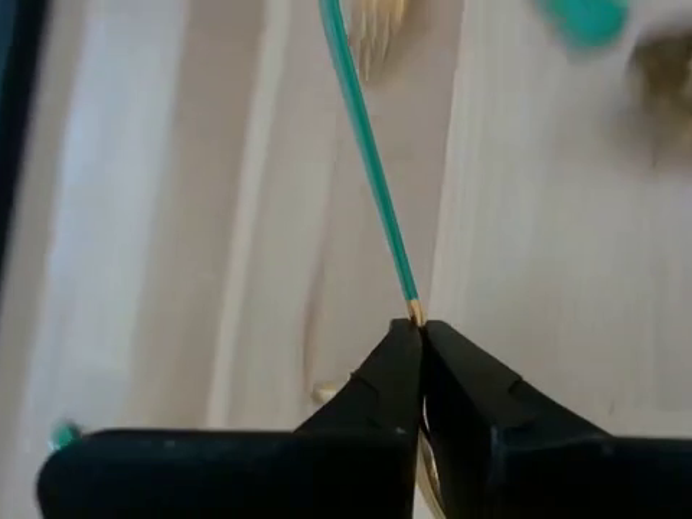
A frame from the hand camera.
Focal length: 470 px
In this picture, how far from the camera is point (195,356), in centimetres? 22.6 cm
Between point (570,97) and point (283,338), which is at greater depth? Point (283,338)
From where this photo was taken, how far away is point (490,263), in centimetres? 18.4 cm
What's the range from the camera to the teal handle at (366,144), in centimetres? 20.7 cm
